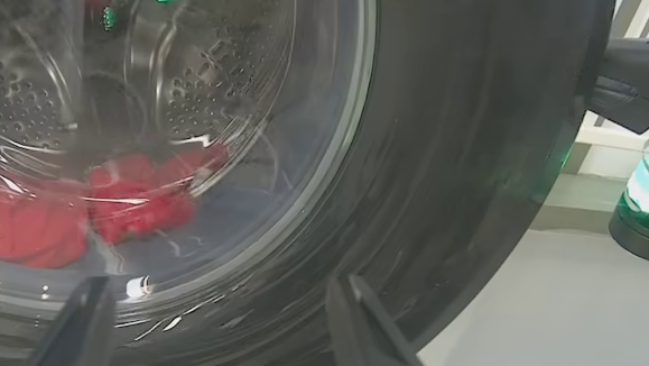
Compute the depth of the clothes at 30,218 in camera coordinates. (Unit: cm)
Answer:
32.8 cm
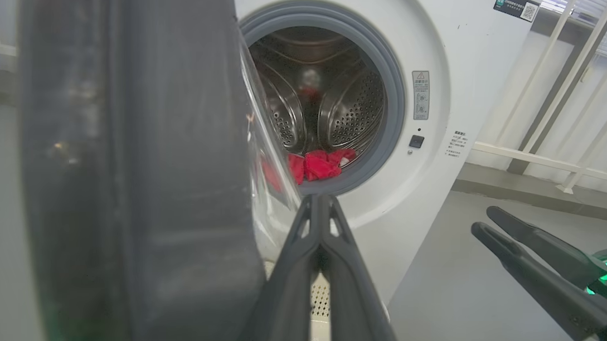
Compute the depth of the washer at 452,46 in camera coordinates. (Unit: cm)
Answer:
38.3 cm
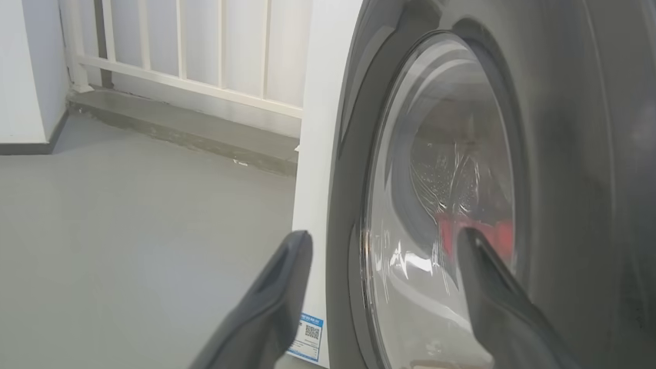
Compute the depth of the white railing at 181,4 in camera coordinates. (Unit: cm)
Answer:
161.8 cm
